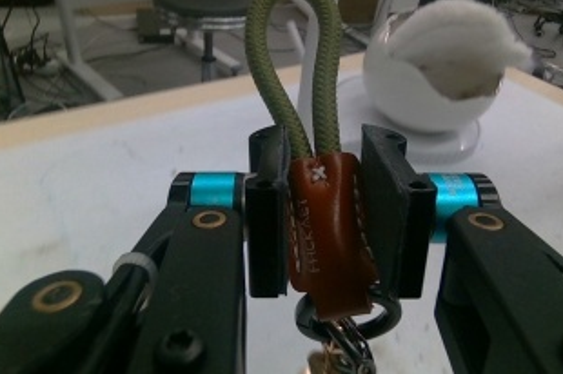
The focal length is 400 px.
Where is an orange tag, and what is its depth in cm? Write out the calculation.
Location: (333, 269)
Endpoints: (314, 158), (339, 316)
Span in the image = √((339 - 314)² + (316 - 158)²) = 160 px
Real span ≈ 3.8 cm
Distance from the camera = focal length · real span / span in the image = 400 · 3.8 / 160 = 9.5 cm
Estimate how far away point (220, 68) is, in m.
1.863
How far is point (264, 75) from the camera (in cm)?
11.7
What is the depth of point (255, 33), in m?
0.120
